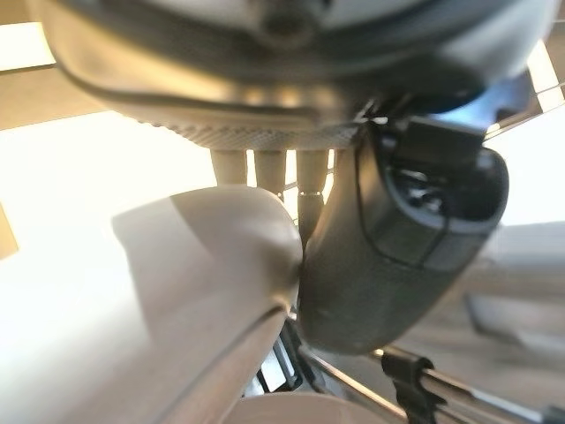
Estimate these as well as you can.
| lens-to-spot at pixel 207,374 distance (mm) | 79 |
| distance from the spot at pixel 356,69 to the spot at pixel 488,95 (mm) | 27 |
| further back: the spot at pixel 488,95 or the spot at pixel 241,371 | spot at pixel 241,371 |
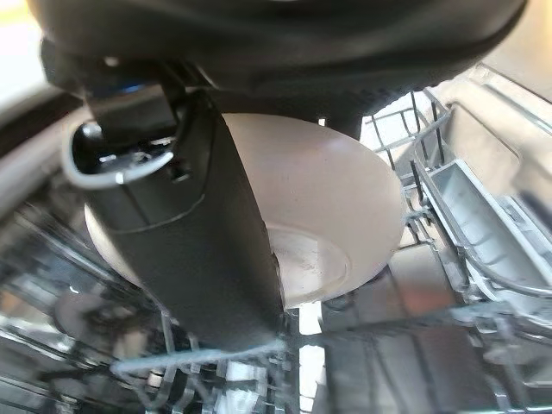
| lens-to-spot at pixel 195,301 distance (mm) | 66 |
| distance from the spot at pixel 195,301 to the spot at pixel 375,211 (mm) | 78 |
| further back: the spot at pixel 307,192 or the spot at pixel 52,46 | spot at pixel 307,192 |
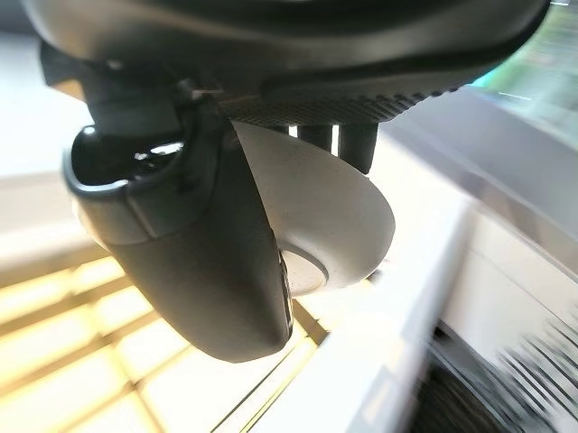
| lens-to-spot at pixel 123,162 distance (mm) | 54 |
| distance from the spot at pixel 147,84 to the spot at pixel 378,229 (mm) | 101 |
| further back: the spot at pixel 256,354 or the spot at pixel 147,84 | spot at pixel 256,354 |
